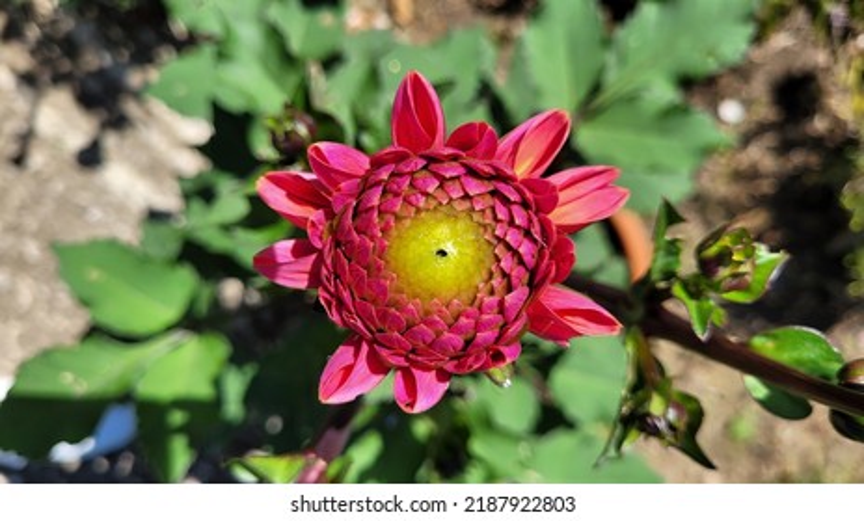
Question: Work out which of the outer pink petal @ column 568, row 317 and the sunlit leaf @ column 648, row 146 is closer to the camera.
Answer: It looks like the outer pink petal is nearer.

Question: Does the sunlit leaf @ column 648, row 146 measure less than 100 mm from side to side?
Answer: yes

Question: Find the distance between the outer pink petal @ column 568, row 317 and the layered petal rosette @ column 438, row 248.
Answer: Best guess: 37 mm.

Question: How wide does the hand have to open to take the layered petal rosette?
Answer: 73 mm or so.

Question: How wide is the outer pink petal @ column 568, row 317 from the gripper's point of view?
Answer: 13 mm wide.

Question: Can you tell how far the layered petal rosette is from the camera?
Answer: 346 mm, roughly.

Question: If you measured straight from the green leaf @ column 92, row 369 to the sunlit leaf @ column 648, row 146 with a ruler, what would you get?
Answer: Around 215 mm.

